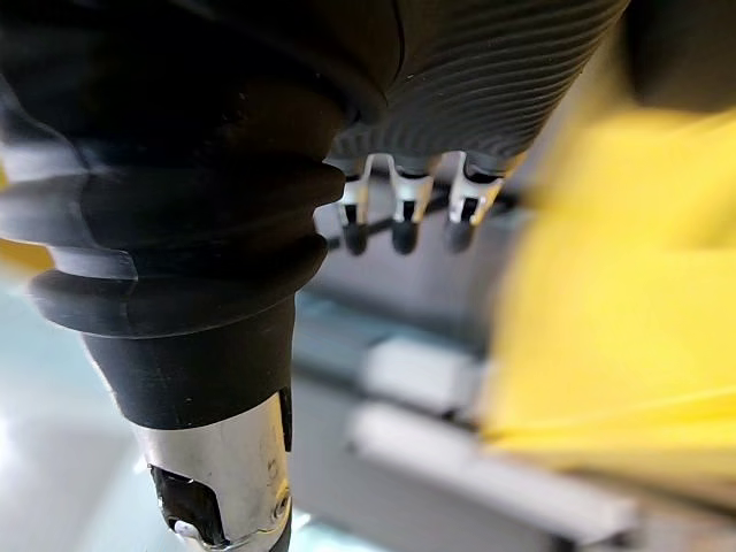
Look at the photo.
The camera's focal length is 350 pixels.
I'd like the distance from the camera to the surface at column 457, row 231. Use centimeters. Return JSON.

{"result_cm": 17.1}

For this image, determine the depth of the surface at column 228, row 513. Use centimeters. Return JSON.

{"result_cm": 8.3}

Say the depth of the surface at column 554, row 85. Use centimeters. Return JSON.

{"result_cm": 8.1}

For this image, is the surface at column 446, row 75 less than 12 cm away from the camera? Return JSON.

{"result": true}

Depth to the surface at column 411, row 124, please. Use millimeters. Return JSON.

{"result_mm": 87}

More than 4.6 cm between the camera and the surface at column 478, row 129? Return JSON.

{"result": true}

